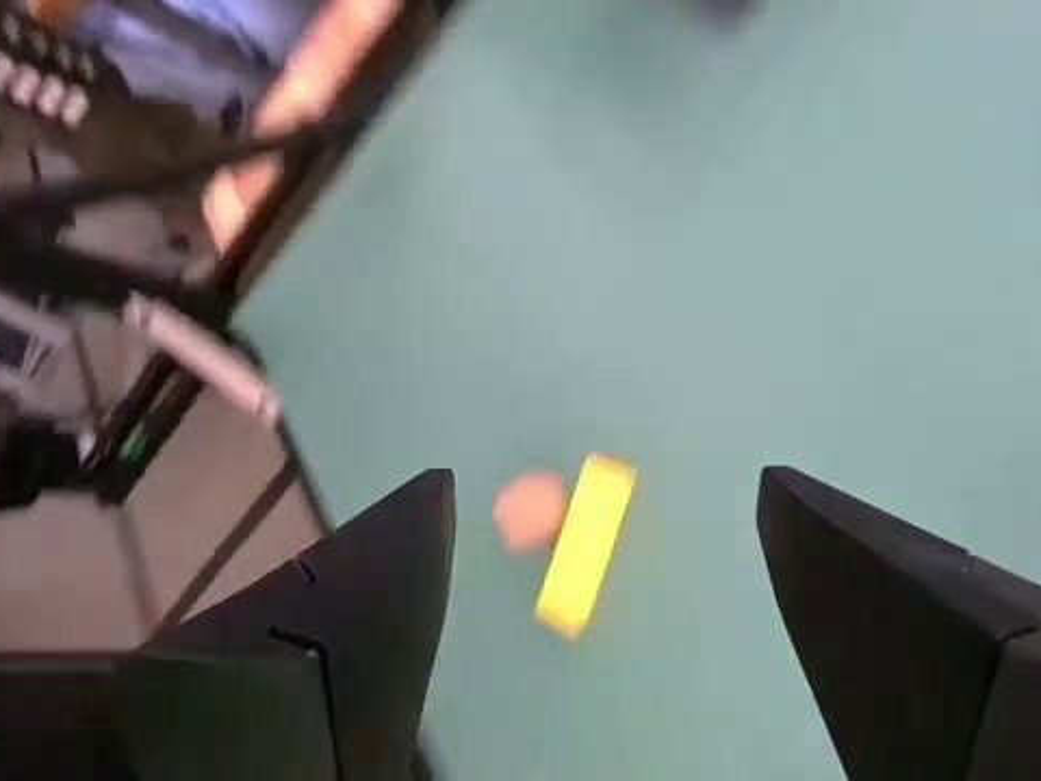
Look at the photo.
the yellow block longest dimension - 4.0 inches.
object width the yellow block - 1.2 inches.
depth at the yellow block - 15.8 inches.
